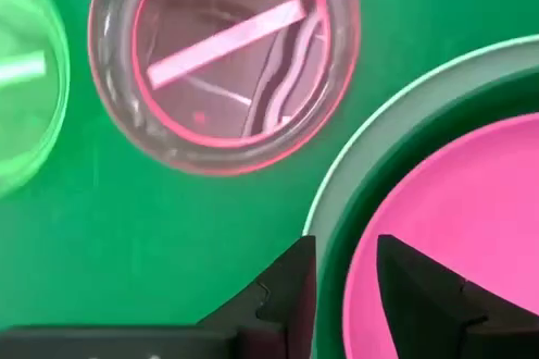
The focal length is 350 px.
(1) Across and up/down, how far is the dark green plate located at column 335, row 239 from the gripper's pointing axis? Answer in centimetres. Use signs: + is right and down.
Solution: (0.3, 3.6)
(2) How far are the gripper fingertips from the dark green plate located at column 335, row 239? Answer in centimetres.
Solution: 8.9
